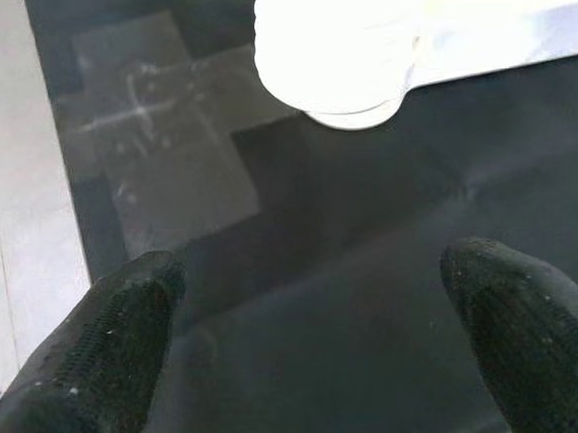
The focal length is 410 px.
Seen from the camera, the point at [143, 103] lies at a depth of 0.23 m.
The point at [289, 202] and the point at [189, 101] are 0.08 m apart.
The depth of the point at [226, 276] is 0.18 m.
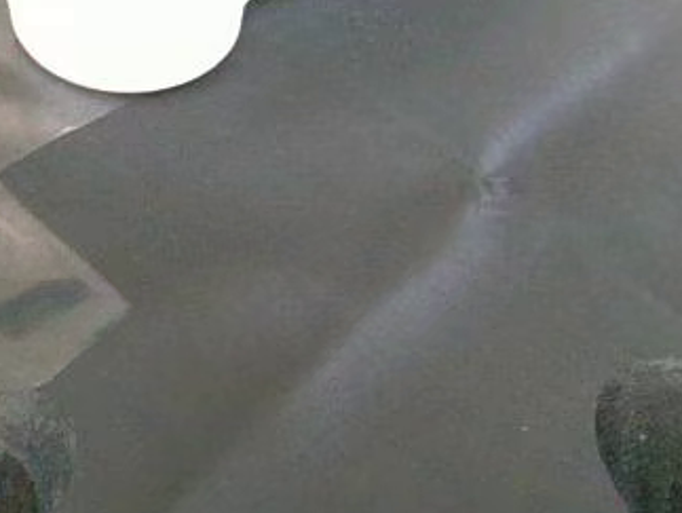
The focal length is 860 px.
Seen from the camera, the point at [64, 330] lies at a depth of 0.19 m.
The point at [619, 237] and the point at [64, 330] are 0.15 m apart.
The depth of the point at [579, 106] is 0.27 m.
